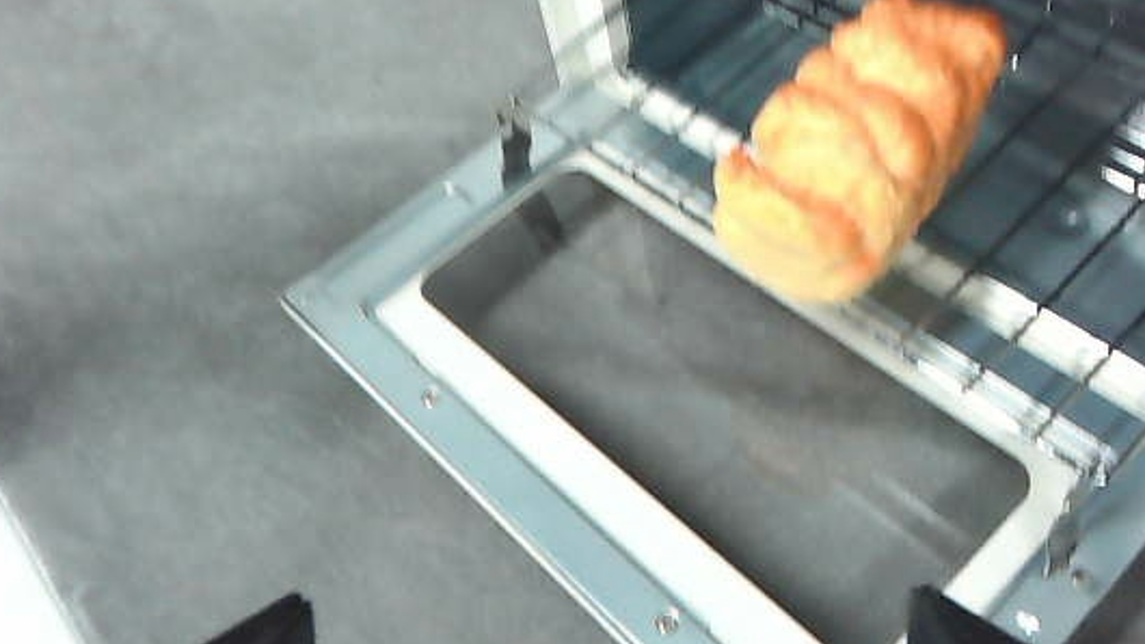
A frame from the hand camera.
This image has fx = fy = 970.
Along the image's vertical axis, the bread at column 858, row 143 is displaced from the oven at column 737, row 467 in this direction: up.
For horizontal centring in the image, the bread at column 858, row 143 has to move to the left.
